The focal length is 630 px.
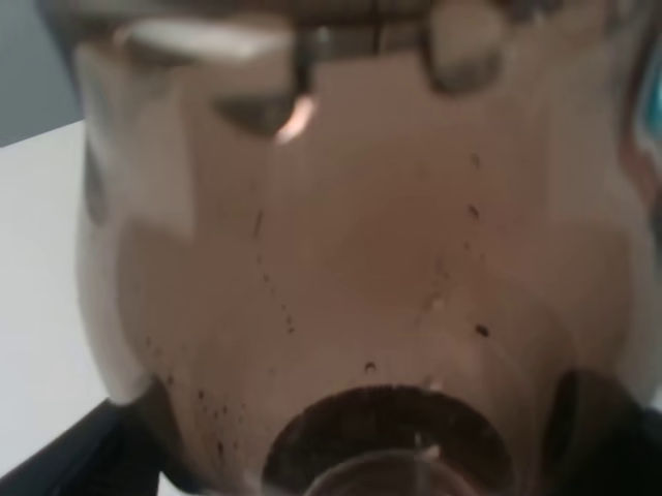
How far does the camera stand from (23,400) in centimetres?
24.3

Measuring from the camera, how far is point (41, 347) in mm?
258

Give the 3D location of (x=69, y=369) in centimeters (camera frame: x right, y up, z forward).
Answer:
(-10.2, -4.9, 25.0)

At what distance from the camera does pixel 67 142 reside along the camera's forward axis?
0.349 meters

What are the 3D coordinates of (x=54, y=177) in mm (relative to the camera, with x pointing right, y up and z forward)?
(-143, 35, 331)

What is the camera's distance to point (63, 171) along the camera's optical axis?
13.12 inches

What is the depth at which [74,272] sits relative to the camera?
0.284 meters

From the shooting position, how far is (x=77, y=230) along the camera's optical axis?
0.986 feet

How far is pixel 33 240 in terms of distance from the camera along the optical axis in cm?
30.0

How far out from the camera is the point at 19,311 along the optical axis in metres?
0.272

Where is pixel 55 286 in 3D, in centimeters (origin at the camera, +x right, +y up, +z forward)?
(-12.1, -1.9, 28.0)

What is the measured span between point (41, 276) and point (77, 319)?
34 mm

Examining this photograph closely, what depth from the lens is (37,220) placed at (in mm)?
309
